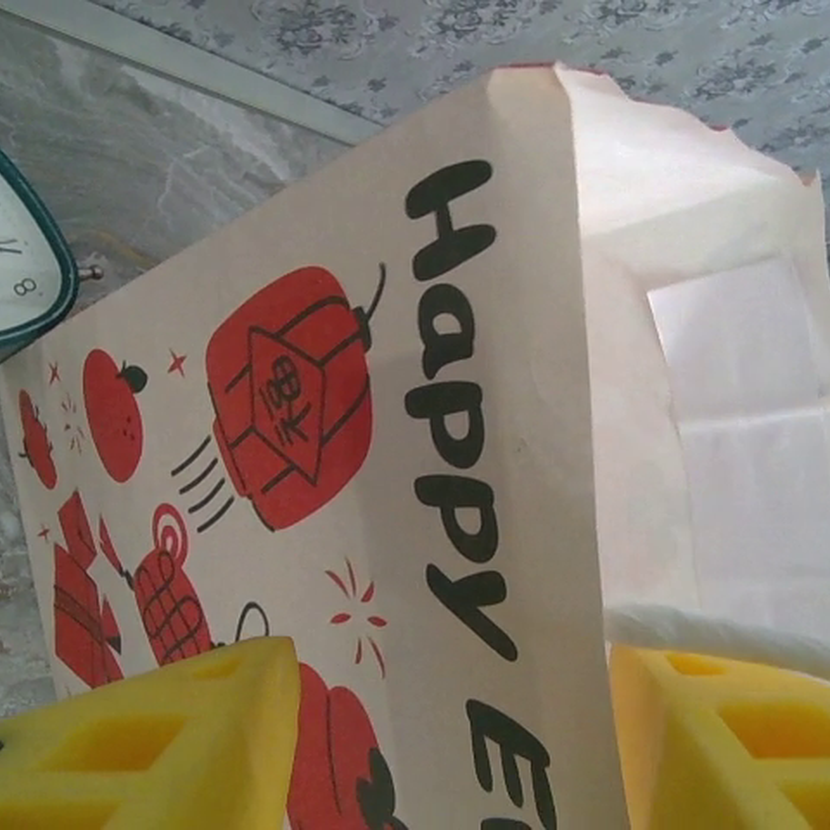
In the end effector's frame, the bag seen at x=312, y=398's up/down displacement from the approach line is 2 cm up.
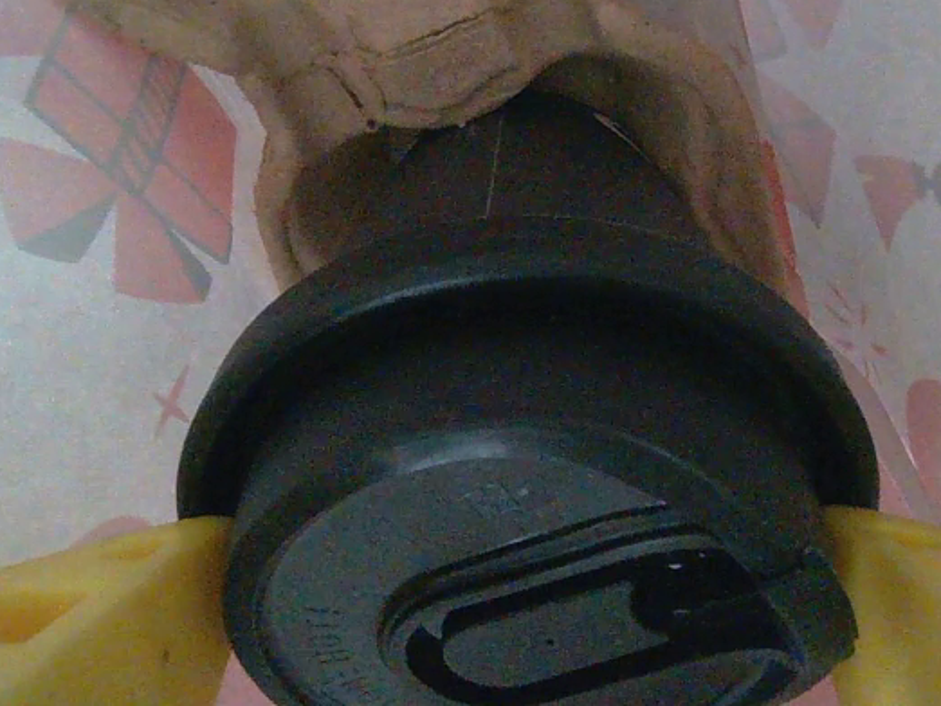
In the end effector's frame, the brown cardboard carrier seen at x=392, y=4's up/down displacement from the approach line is 6 cm up.
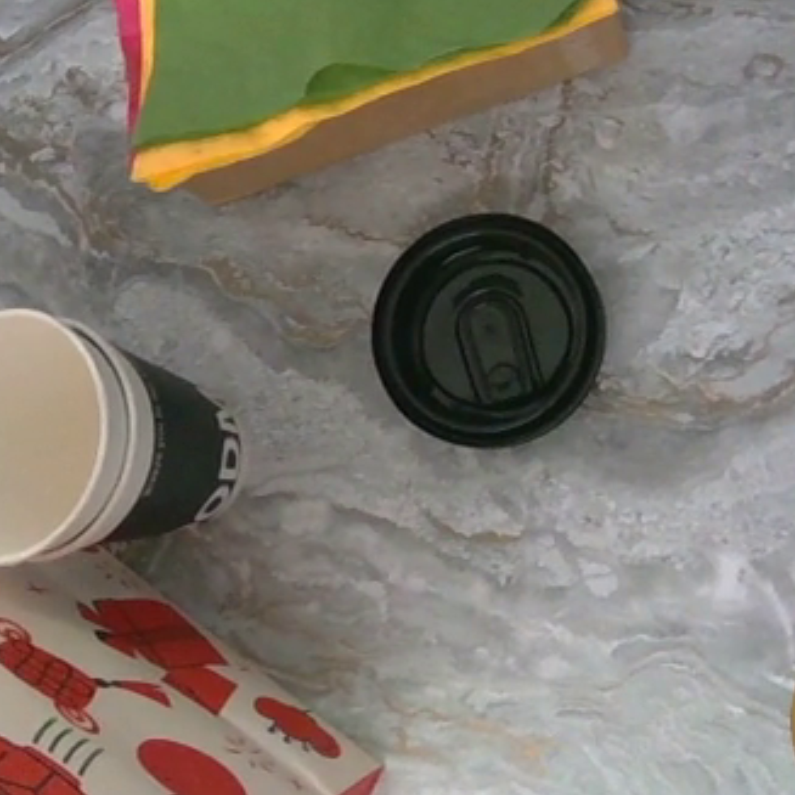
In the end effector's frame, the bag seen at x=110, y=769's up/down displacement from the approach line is 16 cm down.
